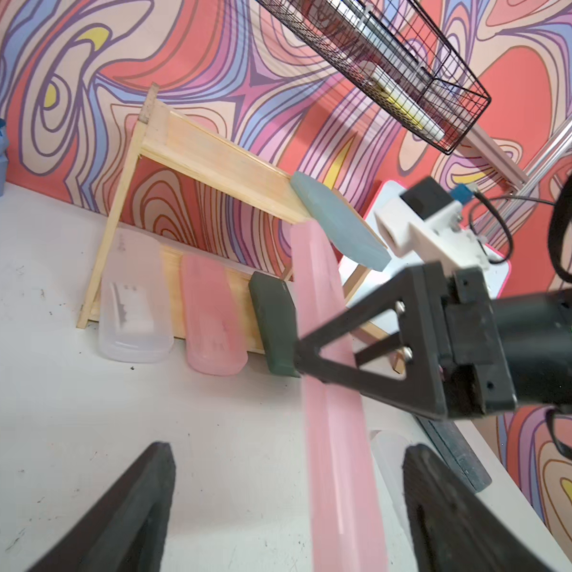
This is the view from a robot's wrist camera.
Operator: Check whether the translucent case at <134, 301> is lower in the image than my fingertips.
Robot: No
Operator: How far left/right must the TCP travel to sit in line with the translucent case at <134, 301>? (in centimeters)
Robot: Left 18.6cm
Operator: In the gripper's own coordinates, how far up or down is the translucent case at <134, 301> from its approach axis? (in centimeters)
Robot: Down 10.2cm
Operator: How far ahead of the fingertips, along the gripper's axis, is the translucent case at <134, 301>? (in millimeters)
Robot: 265mm
